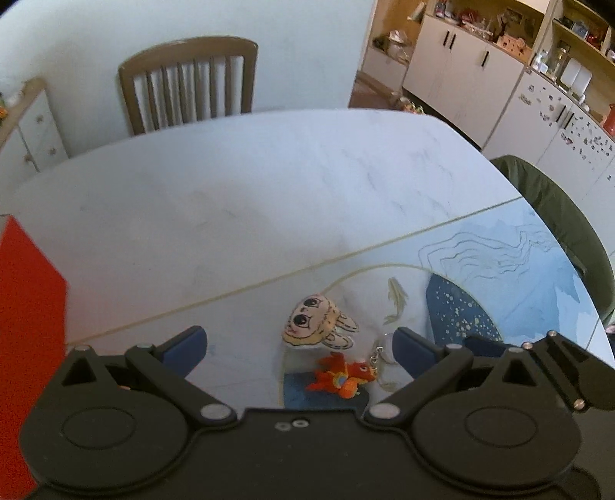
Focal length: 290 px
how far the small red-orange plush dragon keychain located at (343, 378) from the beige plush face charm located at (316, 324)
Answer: 46 mm
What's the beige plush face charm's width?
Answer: 46 mm
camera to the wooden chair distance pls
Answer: 744 mm
